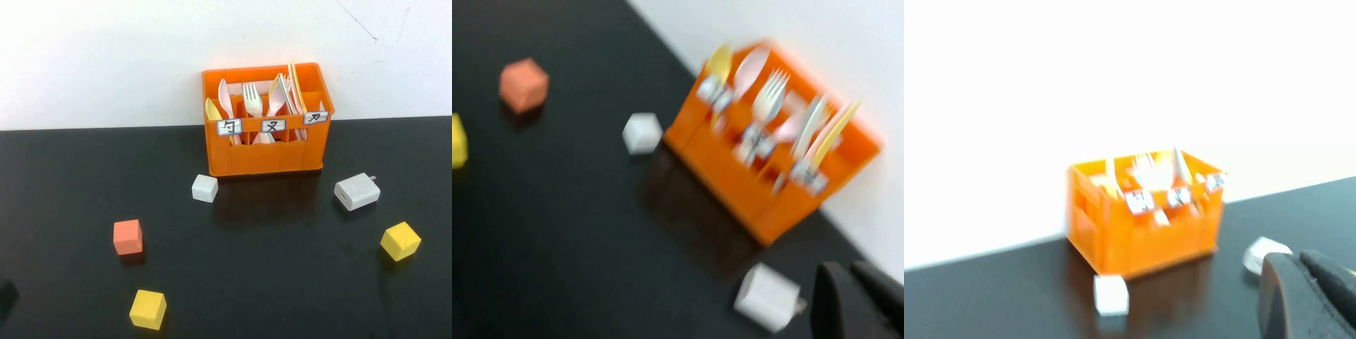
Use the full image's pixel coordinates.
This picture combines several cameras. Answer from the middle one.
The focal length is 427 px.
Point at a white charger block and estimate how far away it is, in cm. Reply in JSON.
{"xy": [766, 298], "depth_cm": 45.3}
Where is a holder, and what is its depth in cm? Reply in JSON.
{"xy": [762, 191], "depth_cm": 49.5}
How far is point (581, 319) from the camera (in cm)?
39.4
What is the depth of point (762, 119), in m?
0.47
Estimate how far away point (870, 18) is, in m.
0.48
